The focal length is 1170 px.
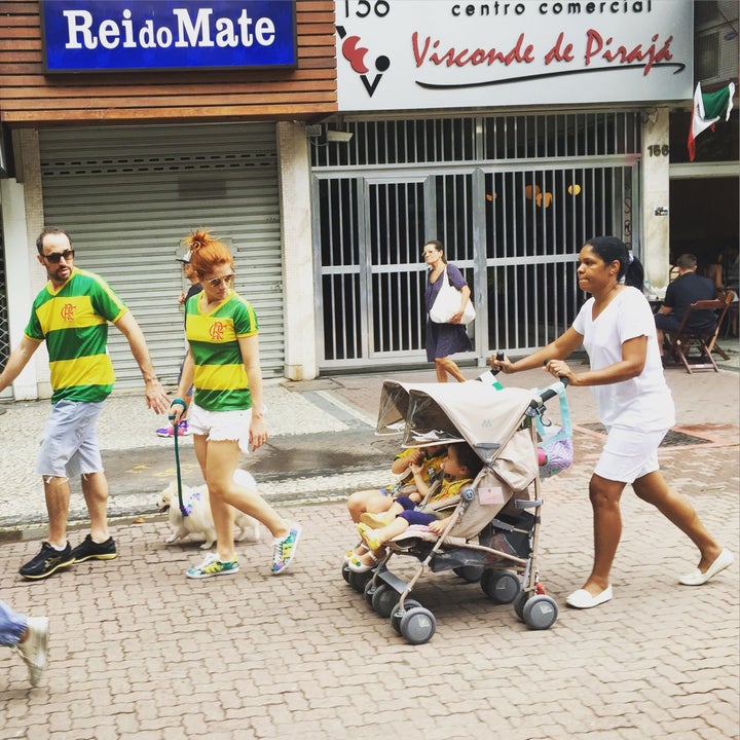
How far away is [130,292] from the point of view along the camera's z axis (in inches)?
559

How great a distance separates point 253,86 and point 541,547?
25.0 ft

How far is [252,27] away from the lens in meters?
12.7

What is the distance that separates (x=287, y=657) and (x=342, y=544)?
1.90 m

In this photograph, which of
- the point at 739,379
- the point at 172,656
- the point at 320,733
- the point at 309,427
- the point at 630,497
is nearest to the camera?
the point at 320,733

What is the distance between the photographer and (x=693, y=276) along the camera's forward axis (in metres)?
14.3

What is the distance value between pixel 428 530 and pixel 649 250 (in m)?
10.9

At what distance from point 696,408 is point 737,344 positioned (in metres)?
5.65

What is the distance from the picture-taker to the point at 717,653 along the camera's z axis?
5.29 meters

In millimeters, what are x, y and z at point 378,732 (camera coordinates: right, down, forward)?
(33, 1387, 4473)

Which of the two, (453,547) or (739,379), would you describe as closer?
(453,547)

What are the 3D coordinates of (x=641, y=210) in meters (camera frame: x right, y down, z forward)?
(3.61, -2.12, 15.50)

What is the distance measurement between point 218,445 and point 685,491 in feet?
12.4

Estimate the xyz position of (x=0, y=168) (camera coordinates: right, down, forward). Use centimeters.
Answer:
(-380, -208, 1202)

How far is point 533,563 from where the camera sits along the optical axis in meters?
5.65

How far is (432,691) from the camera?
15.9 feet

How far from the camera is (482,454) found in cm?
546

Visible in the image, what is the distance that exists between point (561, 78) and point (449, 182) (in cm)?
187

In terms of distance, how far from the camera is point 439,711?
183 inches

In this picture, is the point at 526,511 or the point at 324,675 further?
the point at 526,511

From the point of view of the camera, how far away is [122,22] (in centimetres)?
1246

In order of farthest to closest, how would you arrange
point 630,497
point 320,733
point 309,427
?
point 309,427, point 630,497, point 320,733

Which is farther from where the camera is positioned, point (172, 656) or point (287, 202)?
point (287, 202)
